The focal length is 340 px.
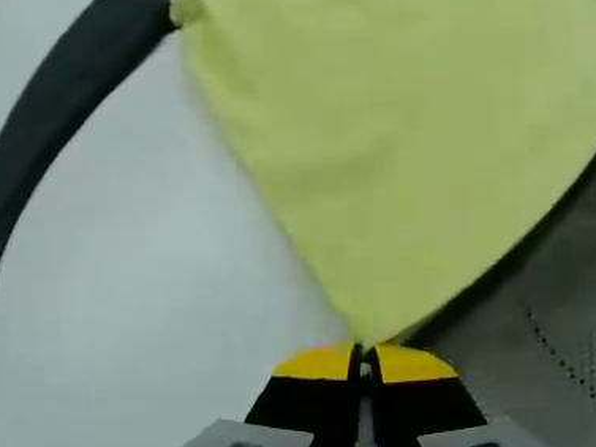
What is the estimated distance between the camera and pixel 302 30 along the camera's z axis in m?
0.177

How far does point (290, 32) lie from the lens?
0.582 ft

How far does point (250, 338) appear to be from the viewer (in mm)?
151

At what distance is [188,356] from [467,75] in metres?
0.212

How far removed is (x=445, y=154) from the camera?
0.147m

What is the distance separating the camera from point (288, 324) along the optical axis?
0.150 meters

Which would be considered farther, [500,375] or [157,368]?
[157,368]

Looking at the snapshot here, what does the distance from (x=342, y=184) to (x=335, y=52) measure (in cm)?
8.1

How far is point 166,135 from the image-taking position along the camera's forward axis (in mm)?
179

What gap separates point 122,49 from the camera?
19.7cm

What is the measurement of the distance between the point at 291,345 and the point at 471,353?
8.7 centimetres

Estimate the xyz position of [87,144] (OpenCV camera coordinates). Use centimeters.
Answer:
(-14.3, -4.8, 18.8)

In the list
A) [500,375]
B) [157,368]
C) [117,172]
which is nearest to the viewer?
[500,375]

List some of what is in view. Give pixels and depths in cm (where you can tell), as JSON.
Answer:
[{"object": "dark grey sleeve", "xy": [56, 123]}, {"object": "white table", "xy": [113, 305], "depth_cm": 16.4}, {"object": "yellow shirt", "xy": [411, 86], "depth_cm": 16.1}]

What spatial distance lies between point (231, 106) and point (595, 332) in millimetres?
243

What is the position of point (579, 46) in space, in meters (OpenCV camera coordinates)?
(0.199, -0.130, 0.154)

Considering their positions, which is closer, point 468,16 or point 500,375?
point 500,375

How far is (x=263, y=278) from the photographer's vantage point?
156 millimetres
